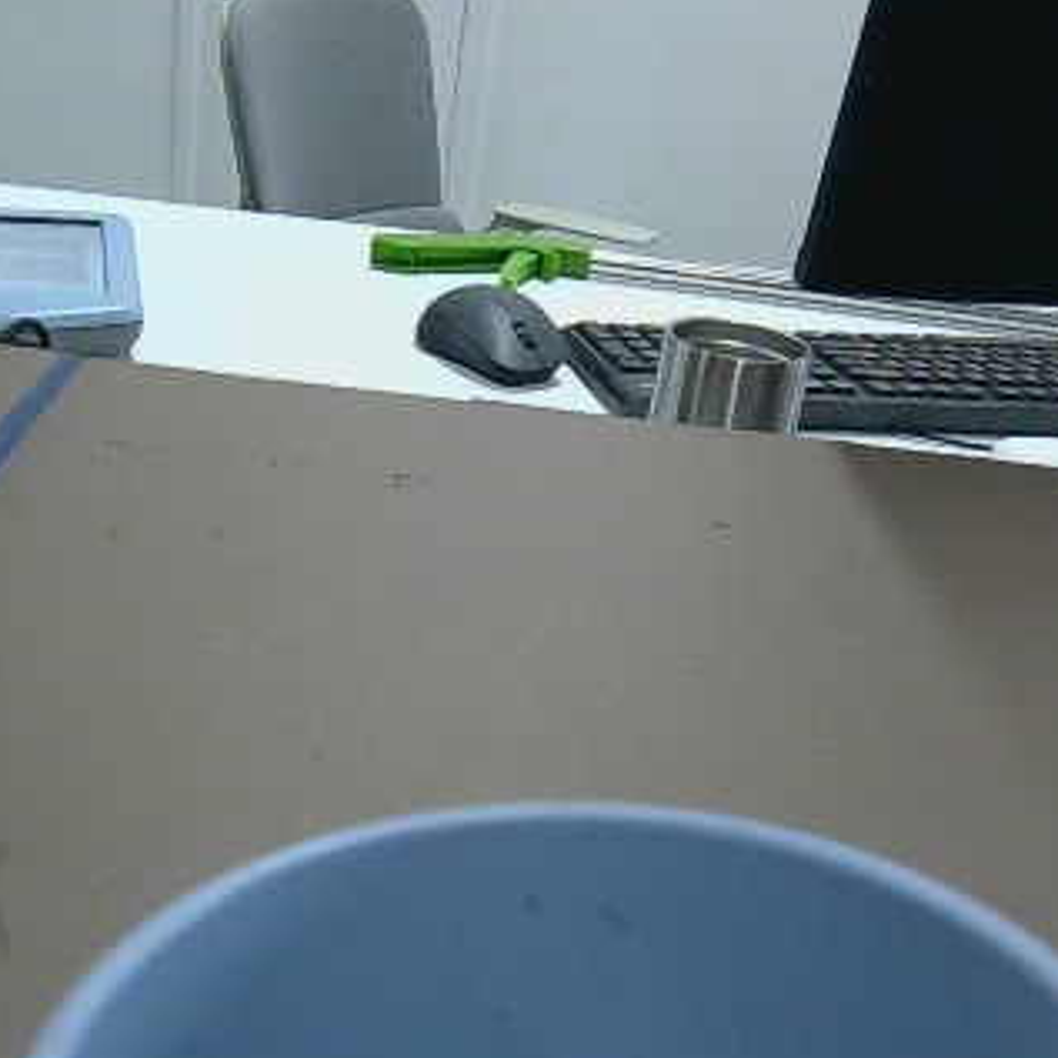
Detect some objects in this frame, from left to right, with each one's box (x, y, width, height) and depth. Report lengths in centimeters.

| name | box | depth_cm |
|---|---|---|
| green plastic tool | [370, 230, 221, 57] | 111.4 |
| black computer mouse | [417, 284, 147, 103] | 91.0 |
| shiny metal cup | [647, 317, 164, 117] | 58.3 |

